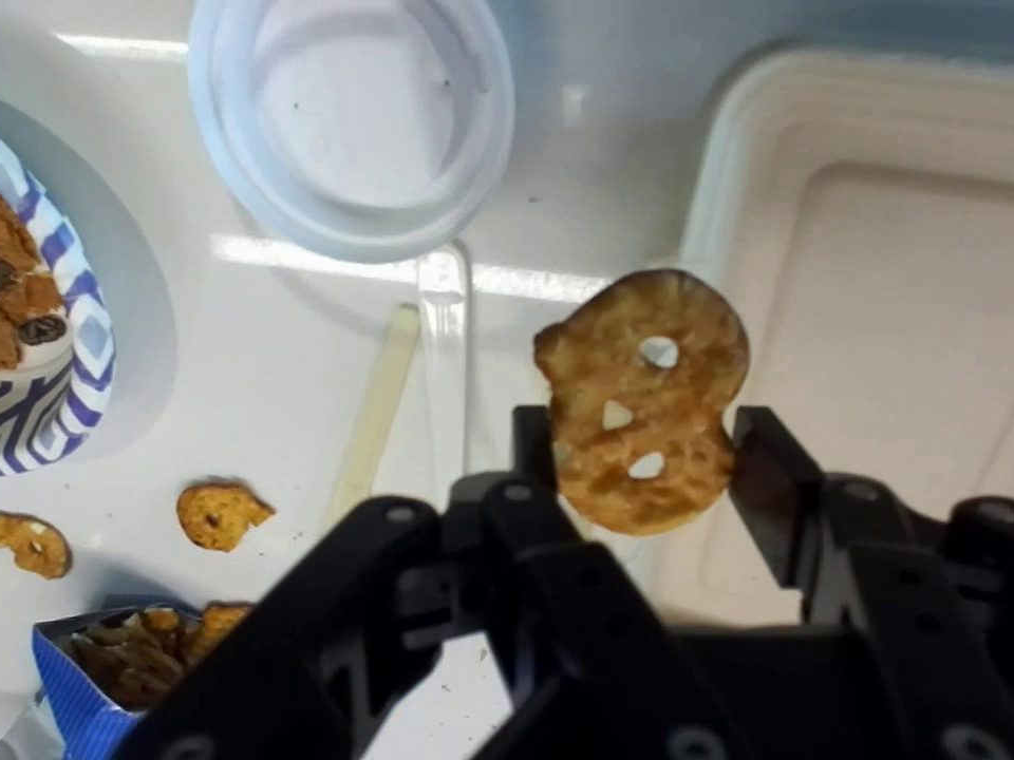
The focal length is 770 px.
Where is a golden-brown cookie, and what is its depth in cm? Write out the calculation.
Position in the image: (222, 510)
Endpoints: (197, 485), (241, 536)
Span in the image = √((241 - 197)² + (536 - 485)²) = 67 px
Physical span ≈ 2.8 cm
Distance = focal length × physical span / span in the image = 770 × 2.8 / 67 = 32.2 cm
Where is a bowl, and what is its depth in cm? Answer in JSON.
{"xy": [6, 425], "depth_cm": 28.5}
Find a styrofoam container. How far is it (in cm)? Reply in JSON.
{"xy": [926, 235], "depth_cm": 21.5}
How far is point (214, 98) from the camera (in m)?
0.221
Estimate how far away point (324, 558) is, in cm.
10.8
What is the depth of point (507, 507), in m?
0.123
